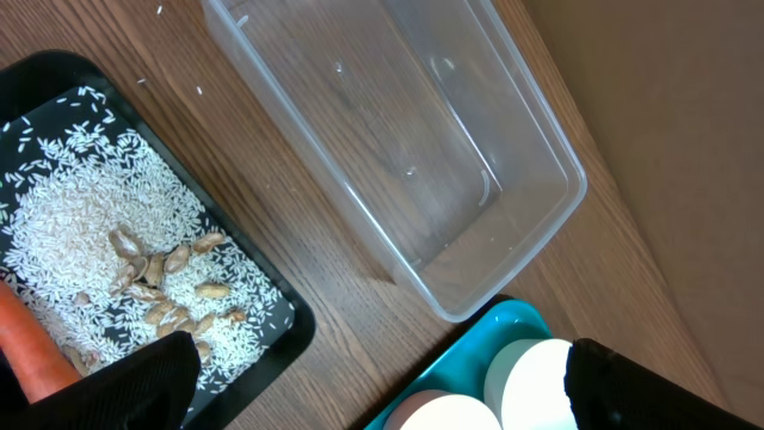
(1) Is it false that the carrot at (45, 374) sits right of the photo's centre?
Solution: yes
(2) From the camera's perspective, should a hand pushing the carrot at (45, 374) sideways toward the gripper start on its left or right side?
Solution: left
(3) I want a half-size crop that includes the part of the black tray at (54, 71). Which half do I discard, left or right?
Solution: right
